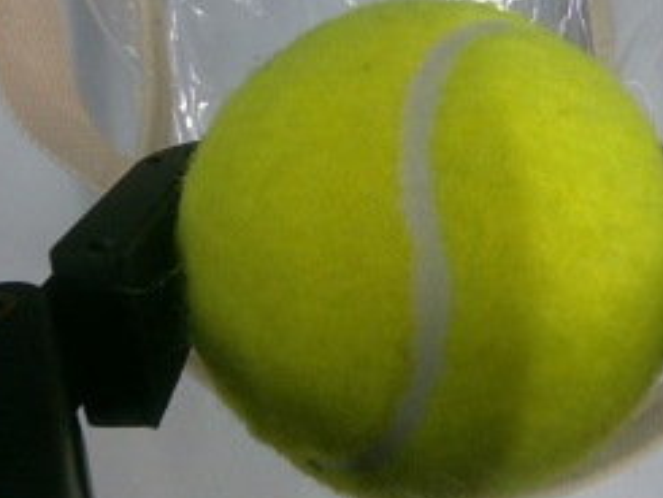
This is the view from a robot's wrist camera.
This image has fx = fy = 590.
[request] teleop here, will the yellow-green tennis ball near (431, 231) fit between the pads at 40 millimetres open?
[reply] No.
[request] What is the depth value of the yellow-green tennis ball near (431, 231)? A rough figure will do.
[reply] Its depth is about 0.06 metres.
